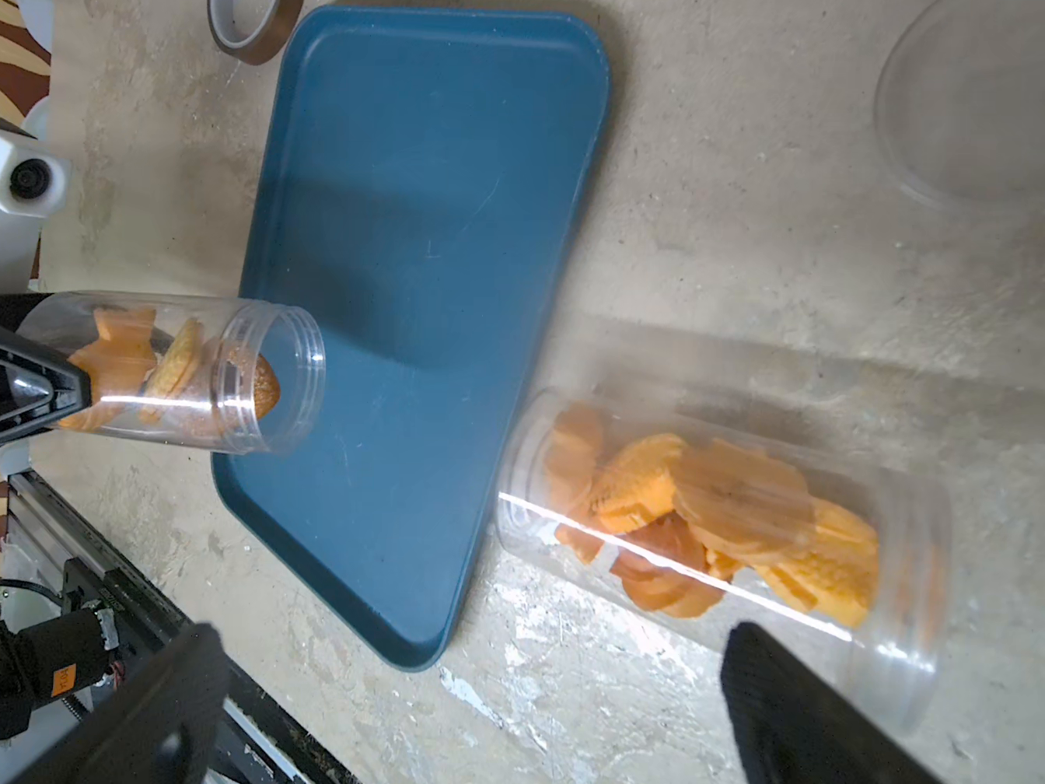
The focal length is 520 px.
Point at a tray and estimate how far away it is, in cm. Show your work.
Location: (439, 113)
Endpoints: (307, 583), (465, 11)
Span in pixels = sqrt((465 - 307)**2 + (583 - 11)**2) = 593 px
Physical span ~ 30.9 cm
Depth = focal length * physical span / span in pixels = 520 * 30.9 / 593 = 27.1 cm
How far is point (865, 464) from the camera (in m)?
0.176
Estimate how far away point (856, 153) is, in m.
0.176
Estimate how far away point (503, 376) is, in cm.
24.9
